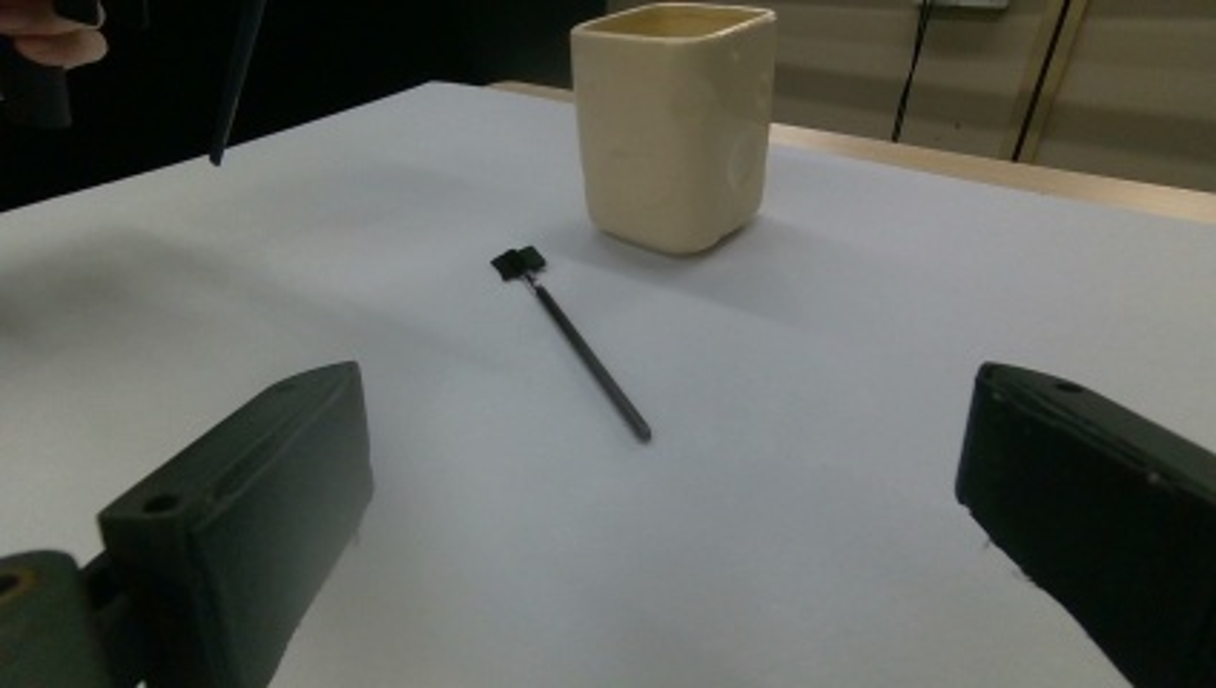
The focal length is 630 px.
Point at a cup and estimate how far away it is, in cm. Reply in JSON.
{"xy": [669, 121], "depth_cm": 28.6}
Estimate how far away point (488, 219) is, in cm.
39.2
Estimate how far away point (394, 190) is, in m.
0.441
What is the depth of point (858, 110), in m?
1.435
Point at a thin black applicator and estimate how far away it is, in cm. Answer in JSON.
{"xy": [575, 339], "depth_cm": 27.8}
